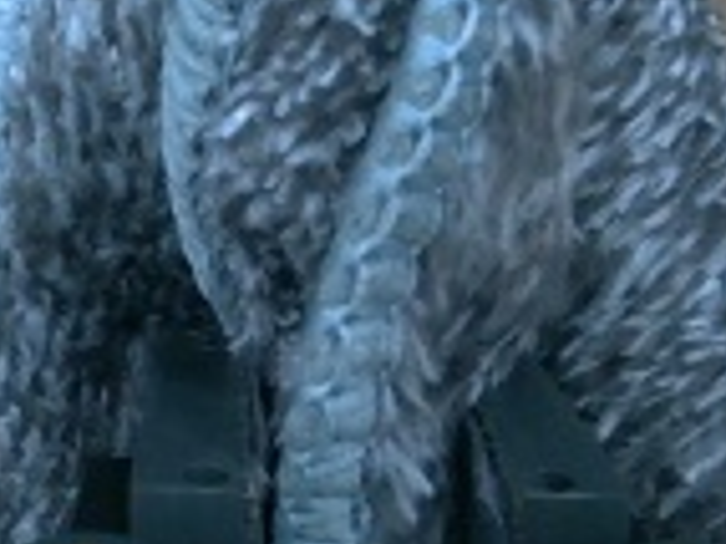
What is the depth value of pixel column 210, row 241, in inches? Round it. 3 inches
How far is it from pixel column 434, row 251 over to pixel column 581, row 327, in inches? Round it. 1 inch
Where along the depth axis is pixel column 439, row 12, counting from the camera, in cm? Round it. 9 centimeters
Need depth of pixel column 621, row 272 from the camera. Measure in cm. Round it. 10 centimeters
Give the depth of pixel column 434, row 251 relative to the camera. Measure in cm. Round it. 8 centimeters
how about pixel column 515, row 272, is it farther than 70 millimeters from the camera Yes
